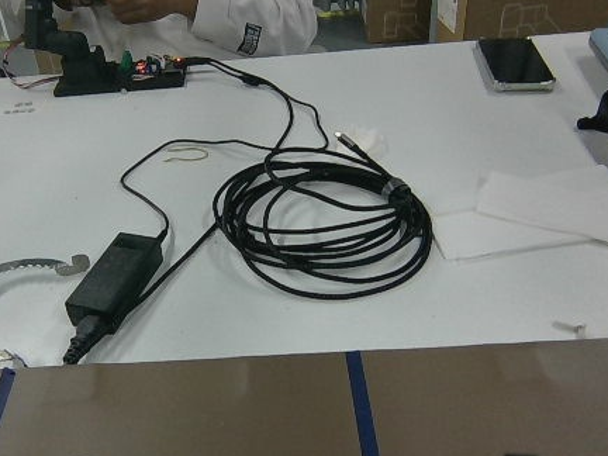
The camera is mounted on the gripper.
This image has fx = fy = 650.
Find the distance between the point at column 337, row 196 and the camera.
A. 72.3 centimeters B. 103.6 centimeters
A
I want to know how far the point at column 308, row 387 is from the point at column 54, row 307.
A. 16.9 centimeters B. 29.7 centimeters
B
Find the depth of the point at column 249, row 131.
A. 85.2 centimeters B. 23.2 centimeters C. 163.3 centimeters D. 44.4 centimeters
A
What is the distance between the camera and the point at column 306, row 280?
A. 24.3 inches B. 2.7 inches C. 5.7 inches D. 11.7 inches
A
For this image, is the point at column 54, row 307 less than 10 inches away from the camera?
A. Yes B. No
B
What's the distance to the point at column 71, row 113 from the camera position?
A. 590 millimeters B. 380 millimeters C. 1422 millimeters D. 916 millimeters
D
